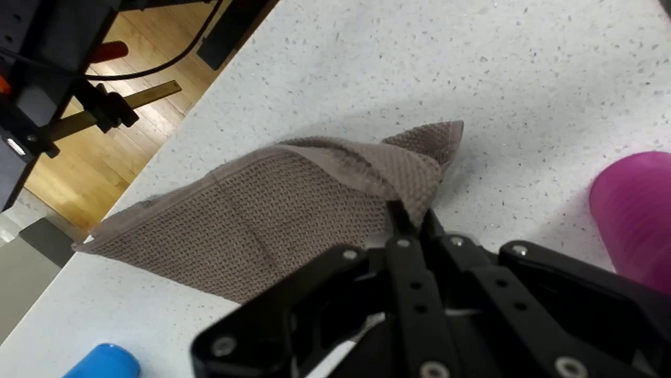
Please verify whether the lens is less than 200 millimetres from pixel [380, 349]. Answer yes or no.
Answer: yes
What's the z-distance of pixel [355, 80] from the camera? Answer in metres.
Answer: The distance between the lens and pixel [355, 80] is 0.237 metres.
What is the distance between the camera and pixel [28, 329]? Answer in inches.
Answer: The depth of pixel [28, 329] is 17.9 inches.
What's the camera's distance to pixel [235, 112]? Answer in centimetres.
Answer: From the viewpoint of this photo, pixel [235, 112] is 26.3 centimetres away.
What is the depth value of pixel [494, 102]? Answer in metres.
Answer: Looking through the camera, pixel [494, 102] is about 0.227 metres away.
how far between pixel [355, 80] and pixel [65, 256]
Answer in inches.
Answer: The distance separating pixel [355, 80] and pixel [65, 256] is roughly 74.6 inches.
